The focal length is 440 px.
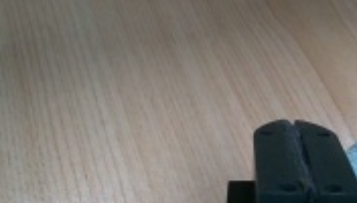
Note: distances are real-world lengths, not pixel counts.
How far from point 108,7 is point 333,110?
0.089m

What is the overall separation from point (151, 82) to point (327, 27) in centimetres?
6.6

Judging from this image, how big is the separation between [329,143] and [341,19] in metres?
0.083

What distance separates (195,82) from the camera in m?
0.146

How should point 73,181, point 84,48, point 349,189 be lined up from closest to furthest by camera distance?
point 349,189 → point 73,181 → point 84,48

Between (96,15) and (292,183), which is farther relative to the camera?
(96,15)

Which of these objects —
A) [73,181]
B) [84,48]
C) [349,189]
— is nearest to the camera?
[349,189]

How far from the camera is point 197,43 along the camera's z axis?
0.156 metres

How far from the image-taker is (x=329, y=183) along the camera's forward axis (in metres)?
0.074

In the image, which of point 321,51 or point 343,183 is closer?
point 343,183

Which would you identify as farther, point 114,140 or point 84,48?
point 84,48

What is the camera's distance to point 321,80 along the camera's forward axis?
0.141 meters

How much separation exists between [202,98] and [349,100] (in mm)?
47

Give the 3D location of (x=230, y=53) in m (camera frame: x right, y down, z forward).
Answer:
(0.018, -0.016, 0.152)

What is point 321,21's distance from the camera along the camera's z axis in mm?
157

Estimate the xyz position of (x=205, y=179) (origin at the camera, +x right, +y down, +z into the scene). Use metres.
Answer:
(0.008, 0.022, 0.124)

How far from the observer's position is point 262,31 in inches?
6.16

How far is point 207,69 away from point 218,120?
0.021m

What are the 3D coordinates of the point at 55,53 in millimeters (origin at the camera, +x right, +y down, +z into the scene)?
(-40, -15, 159)

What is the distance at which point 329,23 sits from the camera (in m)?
0.156

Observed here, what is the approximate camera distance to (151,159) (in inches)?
5.12

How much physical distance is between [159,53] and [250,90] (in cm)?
3.4

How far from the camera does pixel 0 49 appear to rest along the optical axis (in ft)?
0.532
